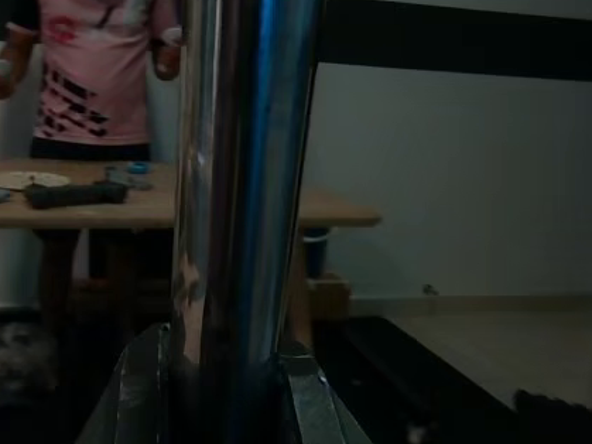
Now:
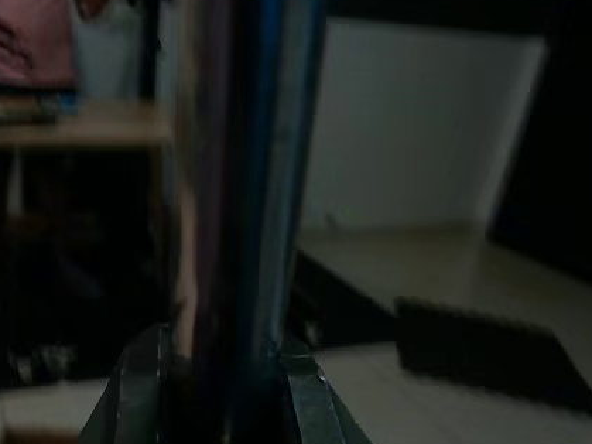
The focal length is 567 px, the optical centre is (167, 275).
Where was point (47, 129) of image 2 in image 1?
[113, 205]
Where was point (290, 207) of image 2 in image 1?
on the gripper
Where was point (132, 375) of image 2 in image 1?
on the gripper
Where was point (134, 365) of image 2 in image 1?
on the gripper
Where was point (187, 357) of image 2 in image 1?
on the gripper
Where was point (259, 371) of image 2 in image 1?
on the gripper
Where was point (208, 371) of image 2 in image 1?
on the gripper
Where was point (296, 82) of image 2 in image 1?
on the gripper
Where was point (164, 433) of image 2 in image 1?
on the gripper
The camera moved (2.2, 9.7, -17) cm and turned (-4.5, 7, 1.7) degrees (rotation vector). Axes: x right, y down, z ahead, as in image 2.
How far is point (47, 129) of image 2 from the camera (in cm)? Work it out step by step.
Same point in image 1: (113, 205)
Lens distortion: small
Corrected for the turn = (113, 205) rotated by (4.5, -7, -1.7) degrees = (38, 160)
Parallax in y = 160 - 129 = 31 px
Pixels from centre = 160 - 275 = -115 px
Depth = (focal length × move down - pixels from centre × move ahead) / parallax = (567 × 9.7 - (-115) × (-17)) / 31 = (5499.9 - 1955) / 31 = 3544.9 / 31 = 114.4 cm
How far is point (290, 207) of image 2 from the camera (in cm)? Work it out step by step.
Same point in image 1: it moves with the camera, so can't triangulate
Estimated depth ≈ 7.1 cm
